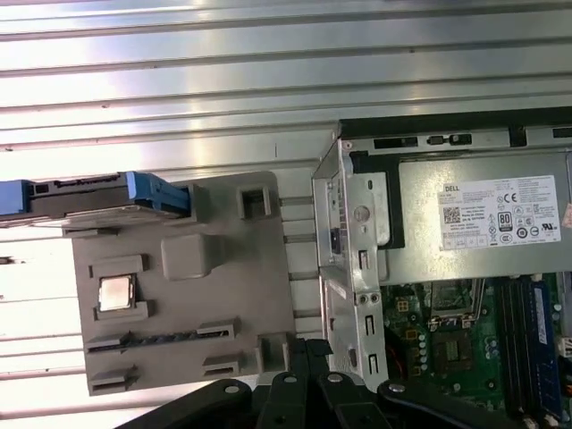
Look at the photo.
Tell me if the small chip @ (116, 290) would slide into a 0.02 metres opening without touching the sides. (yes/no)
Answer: no
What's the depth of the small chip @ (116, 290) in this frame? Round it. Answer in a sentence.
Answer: The small chip @ (116, 290) appears at a camera distance of 0.35 metres.
